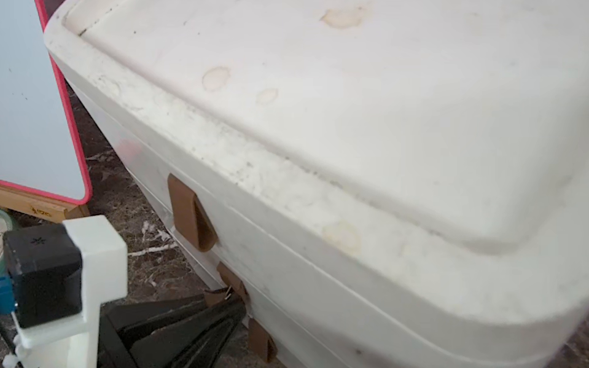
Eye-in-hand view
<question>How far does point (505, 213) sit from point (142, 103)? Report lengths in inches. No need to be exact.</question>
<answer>5</answer>
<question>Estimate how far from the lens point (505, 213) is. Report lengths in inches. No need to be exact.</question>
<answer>5</answer>
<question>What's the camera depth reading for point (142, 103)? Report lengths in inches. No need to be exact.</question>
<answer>6</answer>
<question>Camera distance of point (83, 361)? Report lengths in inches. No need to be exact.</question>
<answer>7</answer>
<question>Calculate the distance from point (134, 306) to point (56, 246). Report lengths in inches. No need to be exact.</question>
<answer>3</answer>
